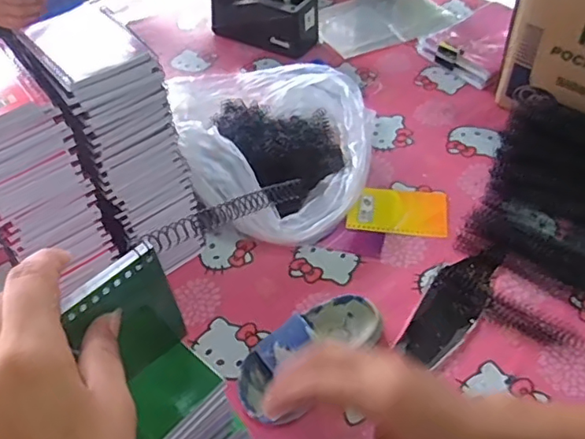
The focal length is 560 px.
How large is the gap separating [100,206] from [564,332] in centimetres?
51.7

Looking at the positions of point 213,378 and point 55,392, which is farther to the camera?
point 213,378

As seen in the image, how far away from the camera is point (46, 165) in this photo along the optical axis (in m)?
0.515

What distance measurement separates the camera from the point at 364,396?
0.302 metres

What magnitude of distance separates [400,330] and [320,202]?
0.192m

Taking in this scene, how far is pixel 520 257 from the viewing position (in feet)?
2.213

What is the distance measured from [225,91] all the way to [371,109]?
23.9cm

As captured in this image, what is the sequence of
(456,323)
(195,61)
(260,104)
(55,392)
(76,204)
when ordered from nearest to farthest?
1. (55,392)
2. (76,204)
3. (456,323)
4. (260,104)
5. (195,61)

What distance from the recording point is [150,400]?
299 millimetres

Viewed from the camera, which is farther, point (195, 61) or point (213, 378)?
point (195, 61)

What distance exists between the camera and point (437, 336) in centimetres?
62.2

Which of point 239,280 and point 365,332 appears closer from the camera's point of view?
point 365,332

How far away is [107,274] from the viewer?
0.864 feet

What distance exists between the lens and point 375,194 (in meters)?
0.771

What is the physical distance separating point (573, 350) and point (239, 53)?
756mm

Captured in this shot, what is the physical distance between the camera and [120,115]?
1.755 ft

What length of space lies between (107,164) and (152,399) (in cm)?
31.6

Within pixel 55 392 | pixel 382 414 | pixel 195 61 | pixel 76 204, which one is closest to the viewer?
pixel 55 392

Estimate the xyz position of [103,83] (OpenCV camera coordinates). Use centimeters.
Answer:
(-17.1, -12.3, 50.5)

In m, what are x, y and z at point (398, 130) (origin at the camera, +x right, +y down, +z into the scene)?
(0.165, -0.138, 0.864)

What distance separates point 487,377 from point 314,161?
1.200 feet

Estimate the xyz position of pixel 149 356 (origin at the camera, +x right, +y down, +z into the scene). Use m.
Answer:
(-0.081, 0.078, 0.315)

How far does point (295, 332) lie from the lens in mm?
574
